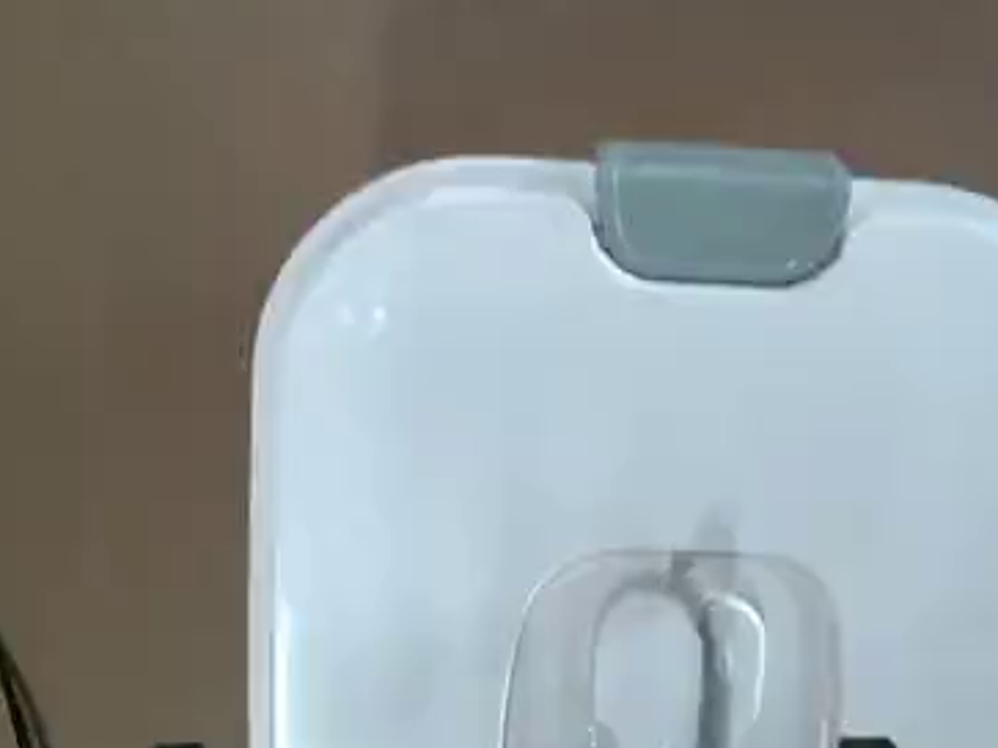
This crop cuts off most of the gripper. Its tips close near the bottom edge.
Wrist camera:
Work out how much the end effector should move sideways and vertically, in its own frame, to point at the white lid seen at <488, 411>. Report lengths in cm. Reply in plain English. Go 1.8 cm to the left and 3.1 cm up.
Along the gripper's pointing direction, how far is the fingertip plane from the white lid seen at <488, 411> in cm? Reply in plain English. 12.0 cm in the pointing direction.
